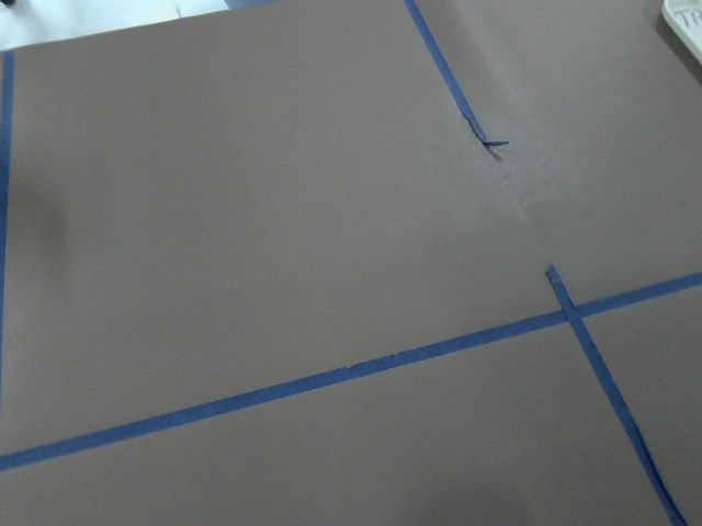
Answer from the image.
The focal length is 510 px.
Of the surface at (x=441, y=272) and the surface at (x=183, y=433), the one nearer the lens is the surface at (x=183, y=433).
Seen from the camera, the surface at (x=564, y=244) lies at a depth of 39.6 cm.
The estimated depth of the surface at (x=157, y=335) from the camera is 36.0 cm.
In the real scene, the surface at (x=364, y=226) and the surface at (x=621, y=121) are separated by 25.8 cm, point to point.
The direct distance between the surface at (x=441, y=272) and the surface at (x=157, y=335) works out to 21.1 cm.
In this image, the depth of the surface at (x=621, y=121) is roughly 45.7 cm.
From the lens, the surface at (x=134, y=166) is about 43.0 cm away.
